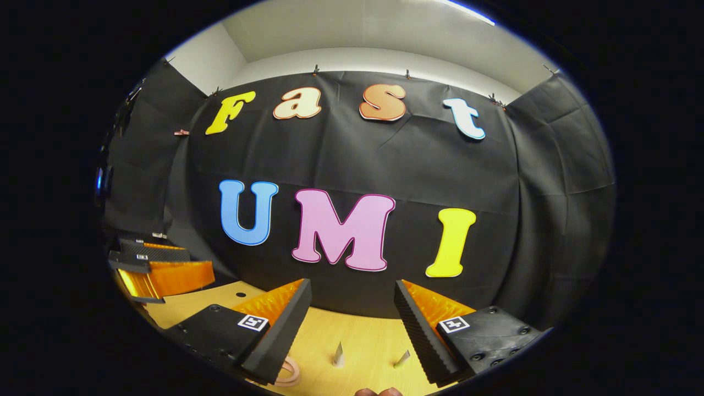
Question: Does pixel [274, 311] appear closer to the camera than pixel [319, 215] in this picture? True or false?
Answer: true

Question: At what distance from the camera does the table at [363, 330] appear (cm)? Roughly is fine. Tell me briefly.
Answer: 54 centimeters, roughly.

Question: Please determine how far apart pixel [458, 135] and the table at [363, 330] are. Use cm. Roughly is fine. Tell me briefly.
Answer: Roughly 100 centimeters in a straight line.

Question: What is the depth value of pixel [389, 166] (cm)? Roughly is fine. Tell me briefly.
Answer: Roughly 61 centimeters.

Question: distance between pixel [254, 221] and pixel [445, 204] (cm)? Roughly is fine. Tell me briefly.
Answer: Around 74 centimeters, point to point.

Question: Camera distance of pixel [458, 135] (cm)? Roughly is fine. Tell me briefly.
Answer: Somewhere near 59 centimeters.

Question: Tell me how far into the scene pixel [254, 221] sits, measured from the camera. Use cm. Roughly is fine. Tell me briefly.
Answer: Around 63 centimeters.

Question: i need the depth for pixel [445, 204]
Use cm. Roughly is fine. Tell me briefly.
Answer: Somewhere near 58 centimeters.

